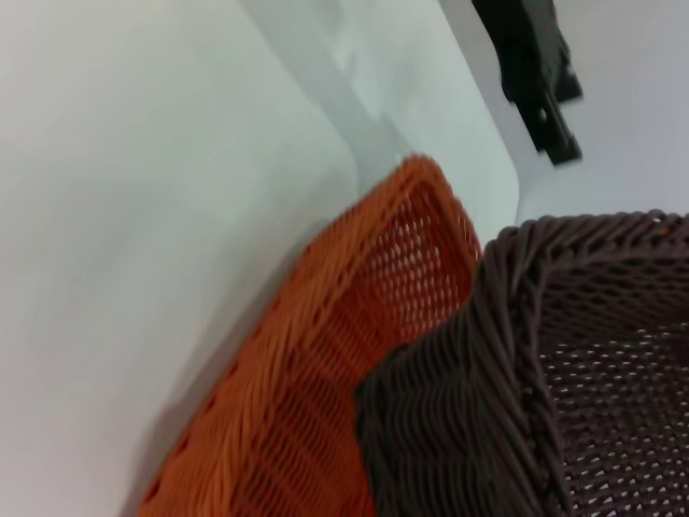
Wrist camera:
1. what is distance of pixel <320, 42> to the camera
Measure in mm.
465
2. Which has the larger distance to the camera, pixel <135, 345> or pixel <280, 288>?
pixel <280, 288>
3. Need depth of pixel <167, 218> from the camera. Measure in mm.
333
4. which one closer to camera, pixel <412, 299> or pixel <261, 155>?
pixel <261, 155>
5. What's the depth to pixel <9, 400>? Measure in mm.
259
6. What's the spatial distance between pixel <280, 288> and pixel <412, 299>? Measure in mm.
122
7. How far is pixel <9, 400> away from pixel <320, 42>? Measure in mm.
315
